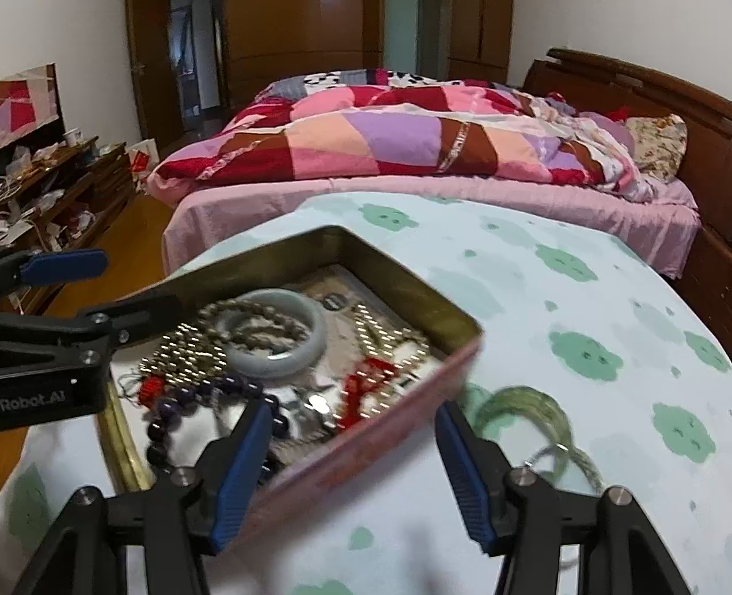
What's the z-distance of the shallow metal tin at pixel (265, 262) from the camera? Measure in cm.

24.4 cm.

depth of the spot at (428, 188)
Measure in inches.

33.2 in.

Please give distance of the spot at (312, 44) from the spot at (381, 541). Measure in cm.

337.8 cm.

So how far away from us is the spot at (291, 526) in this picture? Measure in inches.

5.4 in.

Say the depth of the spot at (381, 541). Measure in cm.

13.5 cm.

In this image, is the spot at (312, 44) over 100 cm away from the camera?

Yep.

